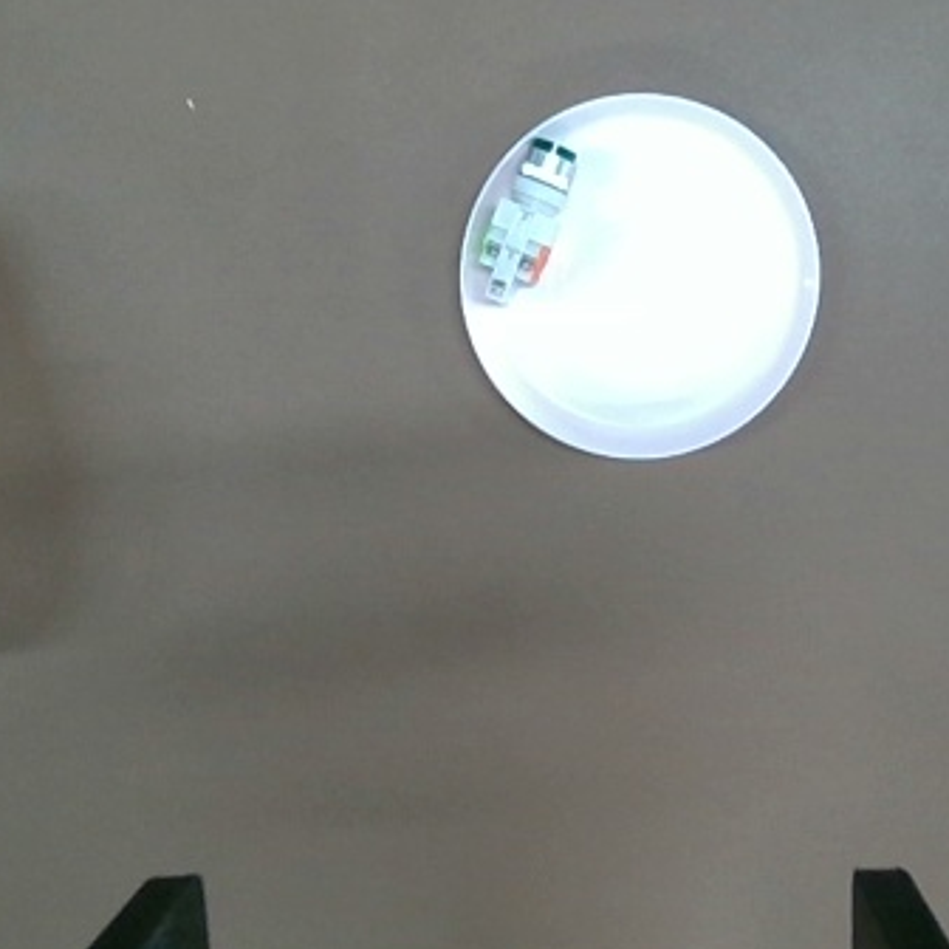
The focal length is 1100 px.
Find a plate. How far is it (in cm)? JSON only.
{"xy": [662, 323], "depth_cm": 58.2}
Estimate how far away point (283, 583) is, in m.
0.62
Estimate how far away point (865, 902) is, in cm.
13.9
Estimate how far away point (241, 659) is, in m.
0.63
